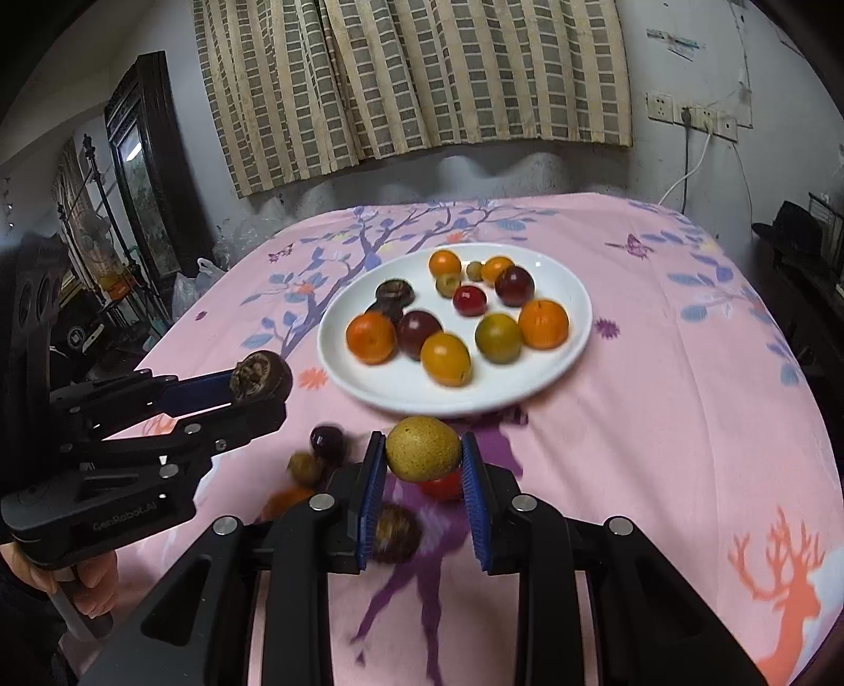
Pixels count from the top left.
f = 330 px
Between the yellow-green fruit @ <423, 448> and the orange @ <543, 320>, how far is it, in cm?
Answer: 18.2 centimetres.
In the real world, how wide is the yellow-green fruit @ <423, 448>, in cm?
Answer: 2.6 centimetres.
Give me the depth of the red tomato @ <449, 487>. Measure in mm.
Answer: 183 millimetres.
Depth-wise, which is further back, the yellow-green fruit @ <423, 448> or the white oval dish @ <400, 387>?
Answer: The white oval dish.
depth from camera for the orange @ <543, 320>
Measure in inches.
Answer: 9.8 inches.
